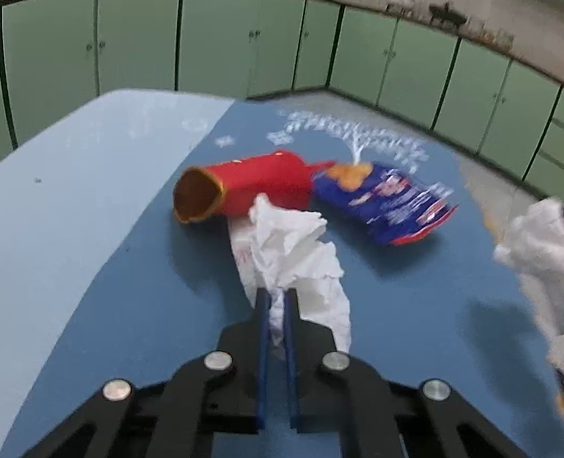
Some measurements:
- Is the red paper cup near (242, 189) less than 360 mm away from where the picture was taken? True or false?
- true
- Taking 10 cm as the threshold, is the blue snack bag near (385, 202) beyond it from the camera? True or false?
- true
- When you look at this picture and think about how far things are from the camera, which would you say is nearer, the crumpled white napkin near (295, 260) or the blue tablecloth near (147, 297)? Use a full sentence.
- Of the two, the crumpled white napkin near (295, 260) and the blue tablecloth near (147, 297), the one nearest the camera is the crumpled white napkin.
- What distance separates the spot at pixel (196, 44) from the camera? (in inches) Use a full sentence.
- The depth of the spot at pixel (196, 44) is 57.6 in.
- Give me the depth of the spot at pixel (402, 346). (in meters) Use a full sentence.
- Looking through the camera, the spot at pixel (402, 346) is about 0.170 m away.
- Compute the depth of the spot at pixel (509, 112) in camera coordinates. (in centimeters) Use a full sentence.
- The range from the camera to the spot at pixel (509, 112) is 159.6 cm.
